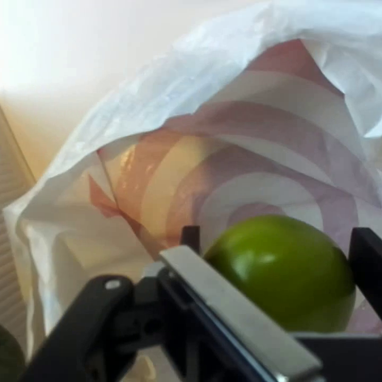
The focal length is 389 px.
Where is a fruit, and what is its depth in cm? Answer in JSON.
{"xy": [286, 277], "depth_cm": 13.1}
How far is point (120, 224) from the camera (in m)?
0.283
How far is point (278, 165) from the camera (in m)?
0.256
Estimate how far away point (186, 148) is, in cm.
26.7
